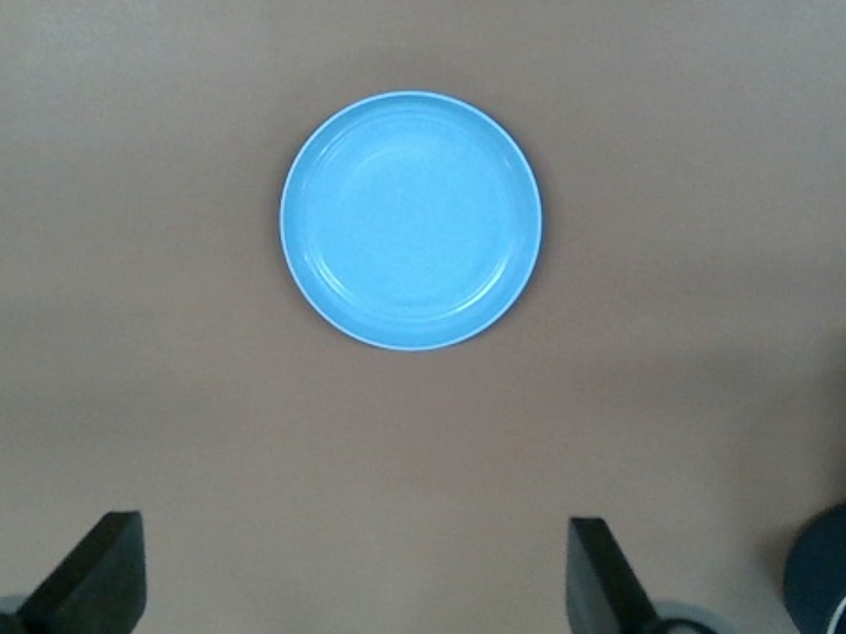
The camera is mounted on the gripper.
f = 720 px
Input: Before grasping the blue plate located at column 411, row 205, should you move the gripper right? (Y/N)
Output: Y
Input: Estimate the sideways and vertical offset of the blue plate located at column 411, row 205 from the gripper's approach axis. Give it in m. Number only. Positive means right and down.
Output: [0.02, -0.07]
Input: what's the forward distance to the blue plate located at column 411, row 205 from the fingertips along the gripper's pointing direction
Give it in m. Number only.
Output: 0.41
